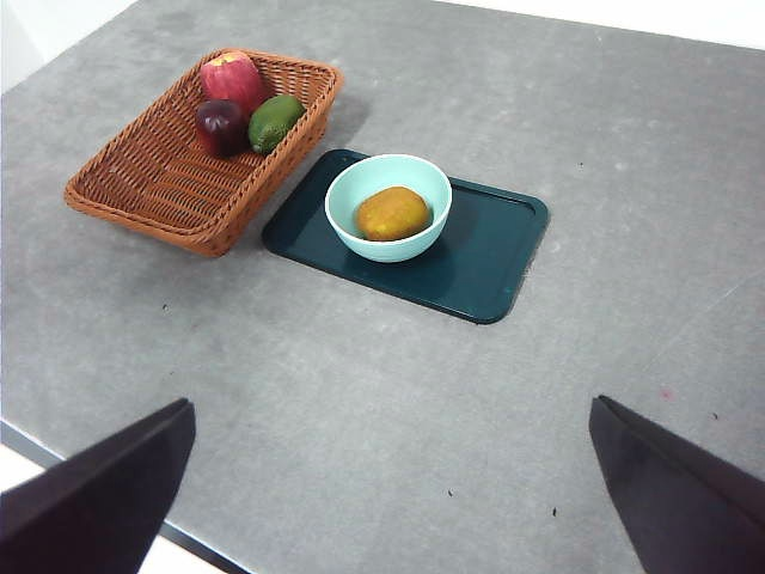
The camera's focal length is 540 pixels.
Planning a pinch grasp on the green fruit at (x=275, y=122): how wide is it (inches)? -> 1.8
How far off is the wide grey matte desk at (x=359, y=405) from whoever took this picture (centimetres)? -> 44.6
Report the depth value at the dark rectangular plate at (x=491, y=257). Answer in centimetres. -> 52.4
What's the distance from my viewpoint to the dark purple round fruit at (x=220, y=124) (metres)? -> 0.591
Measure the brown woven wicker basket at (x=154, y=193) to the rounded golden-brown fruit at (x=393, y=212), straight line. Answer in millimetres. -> 290
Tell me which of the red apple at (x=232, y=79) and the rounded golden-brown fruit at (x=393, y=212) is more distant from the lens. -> red apple
